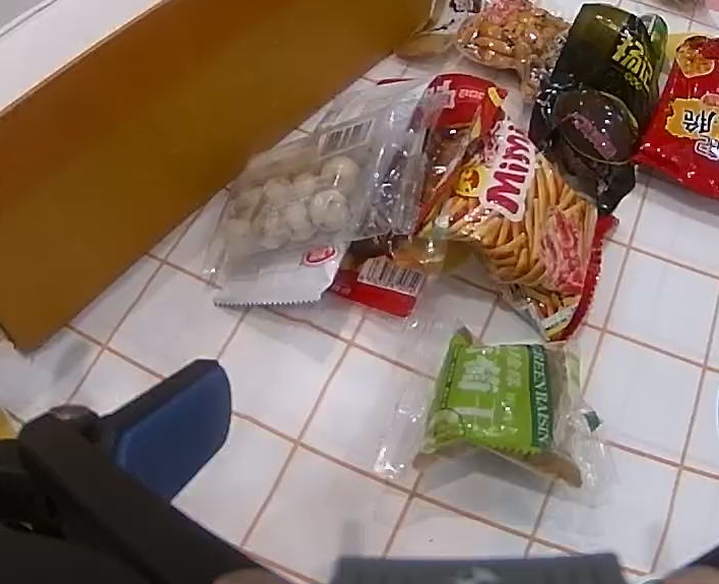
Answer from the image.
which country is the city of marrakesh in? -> morocco
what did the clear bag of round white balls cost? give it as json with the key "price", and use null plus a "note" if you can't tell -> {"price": null, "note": "can't tell the price from the photo"}
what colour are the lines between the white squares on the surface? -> the lines between the squares are an orange-brown colour.
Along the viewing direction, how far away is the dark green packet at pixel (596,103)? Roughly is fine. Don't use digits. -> Fourteen inches
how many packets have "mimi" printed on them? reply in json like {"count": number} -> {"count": 1}
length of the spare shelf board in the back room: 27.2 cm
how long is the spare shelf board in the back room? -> the spare shelf board is 27.2 cm long.
